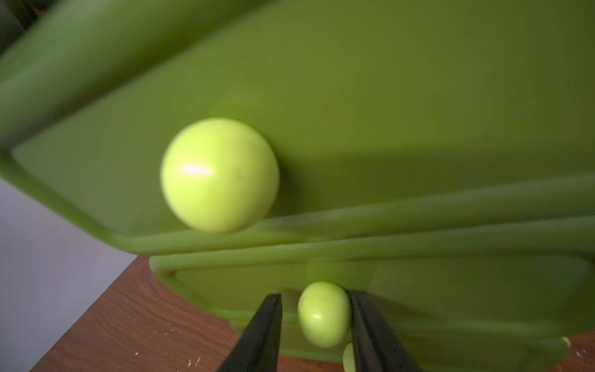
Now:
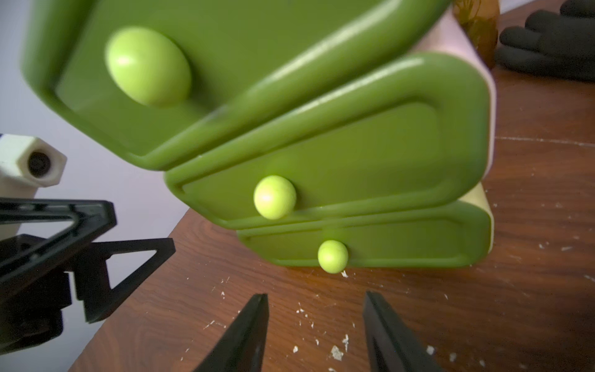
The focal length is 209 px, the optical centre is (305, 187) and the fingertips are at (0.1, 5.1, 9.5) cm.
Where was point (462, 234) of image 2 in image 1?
[532, 359]
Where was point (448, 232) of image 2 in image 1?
[519, 356]
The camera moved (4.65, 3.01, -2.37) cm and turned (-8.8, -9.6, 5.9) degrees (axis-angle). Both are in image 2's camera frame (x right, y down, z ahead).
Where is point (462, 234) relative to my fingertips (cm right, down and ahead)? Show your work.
In image 1: (532, 359)
Lens distortion: small
With the camera's turn undone = (532, 359) rotated by (8.8, 9.6, -5.9) degrees = (610, 315)
Disparity in x = 610 - 462 = 148 px
Pixels from centre = 610 - 305 = 305 px
Depth = (focal length * move right - pixels from centre * move ahead) / disparity = (209 * 4.65 - 305 * (-2.37)) / 148 = (971.85 - (-722.85)) / 148 = 1694.7 / 148 = 11.5 cm
Right of the camera: about 8.6 cm
Down from the camera: about 2.4 cm
Offset = (right, down, depth) - fingertips = (8.6, 2.4, 11.5) - (0.1, 5.1, 9.5) = (8.5, -2.7, 2.0) cm
Would the fingertips close on that exact spot? no
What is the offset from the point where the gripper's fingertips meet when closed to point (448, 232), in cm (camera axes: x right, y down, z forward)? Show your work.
In image 1: (519, 356)
Lens distortion: small
With the camera's turn undone = (519, 356) rotated by (8.8, 9.6, -5.9) degrees = (592, 311)
Disparity in x = 592 - 448 = 144 px
Pixels from centre = 592 - 305 = 287 px
Depth = (focal length * move right - pixels from centre * move ahead) / disparity = (209 * 4.65 - 287 * (-2.37)) / 144 = (971.85 - (-680.19)) / 144 = 1652.04 / 144 = 11.5 cm
Right of the camera: about 7.9 cm
Down from the camera: about 2.3 cm
Offset = (right, down, depth) - fingertips = (7.9, 2.3, 11.5) - (0.1, 5.1, 9.5) = (7.8, -2.8, 2.0) cm
Would the fingertips close on that exact spot? no
